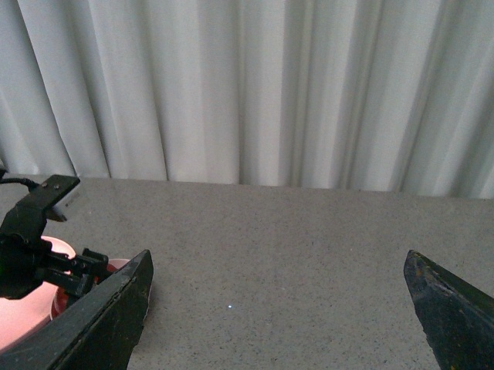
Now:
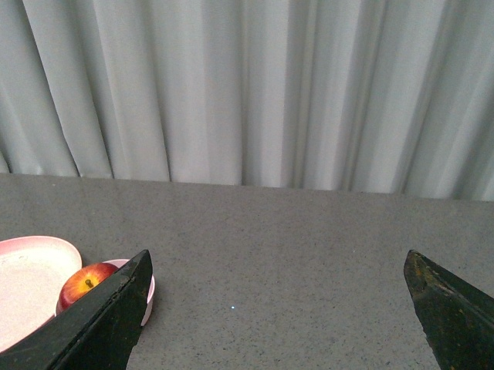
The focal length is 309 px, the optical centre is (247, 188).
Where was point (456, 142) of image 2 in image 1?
[453, 140]
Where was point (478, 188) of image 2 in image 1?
[476, 186]
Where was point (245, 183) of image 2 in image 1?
[242, 182]
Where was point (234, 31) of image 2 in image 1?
[230, 30]
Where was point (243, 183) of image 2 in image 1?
[240, 182]
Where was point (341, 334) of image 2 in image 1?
[338, 333]
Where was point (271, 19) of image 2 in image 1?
[267, 17]
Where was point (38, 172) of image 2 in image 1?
[35, 171]
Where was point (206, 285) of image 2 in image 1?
[203, 284]
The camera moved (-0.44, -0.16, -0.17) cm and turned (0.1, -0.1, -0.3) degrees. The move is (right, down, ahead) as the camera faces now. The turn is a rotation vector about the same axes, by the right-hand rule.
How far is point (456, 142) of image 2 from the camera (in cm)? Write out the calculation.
In image 1: (453, 140)
Lens distortion: small
With the camera's turn undone = (453, 140) rotated by (-0.1, 0.1, 0.3) degrees = (454, 142)
Shift in x = 454 - 456 = -2 px, too small to triangulate
Depth ~ 64.6 cm
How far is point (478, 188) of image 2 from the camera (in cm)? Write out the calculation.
In image 1: (476, 186)
Lens distortion: small
With the camera's turn undone = (476, 186) rotated by (-0.1, 0.1, 0.3) degrees = (477, 188)
Shift in x = 477 - 478 = -1 px, too small to triangulate
Depth ~ 70.1 cm
